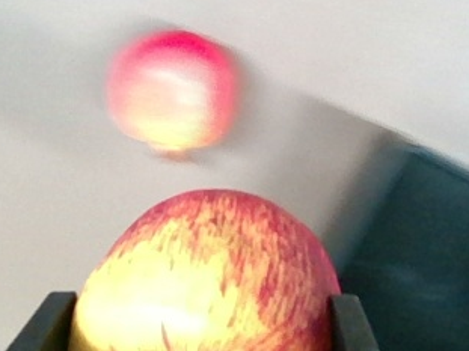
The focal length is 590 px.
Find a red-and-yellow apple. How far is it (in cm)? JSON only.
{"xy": [205, 305], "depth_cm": 13.5}
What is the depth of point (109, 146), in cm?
44.0
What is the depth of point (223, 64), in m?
0.361
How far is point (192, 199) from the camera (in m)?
0.162
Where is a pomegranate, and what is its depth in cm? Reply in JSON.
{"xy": [174, 91], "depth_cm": 35.5}
